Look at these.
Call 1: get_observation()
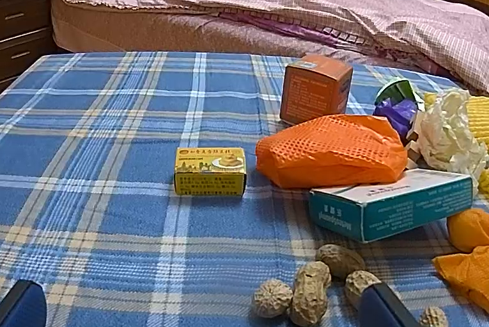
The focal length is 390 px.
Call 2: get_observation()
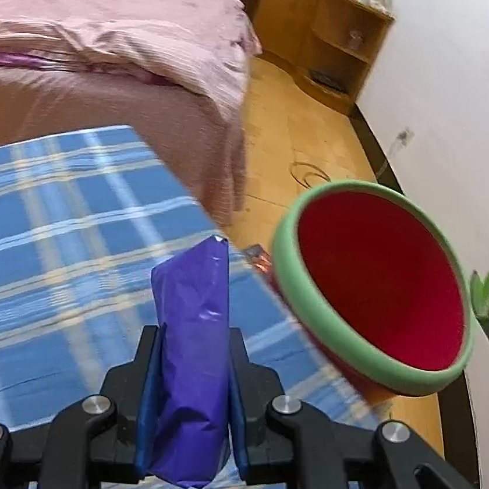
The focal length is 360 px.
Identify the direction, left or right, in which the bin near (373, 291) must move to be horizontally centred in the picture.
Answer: Left.
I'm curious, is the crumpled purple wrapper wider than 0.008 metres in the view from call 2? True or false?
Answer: True.
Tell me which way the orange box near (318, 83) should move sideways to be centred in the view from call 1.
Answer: Left.
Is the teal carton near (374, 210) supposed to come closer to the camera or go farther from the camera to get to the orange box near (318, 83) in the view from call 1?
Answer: Farther.
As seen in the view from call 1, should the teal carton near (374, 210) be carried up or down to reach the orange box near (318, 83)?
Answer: Up.
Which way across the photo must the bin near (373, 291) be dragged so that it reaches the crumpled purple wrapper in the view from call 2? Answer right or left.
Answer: Left.
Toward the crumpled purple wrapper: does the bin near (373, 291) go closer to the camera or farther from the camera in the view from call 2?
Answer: Closer.
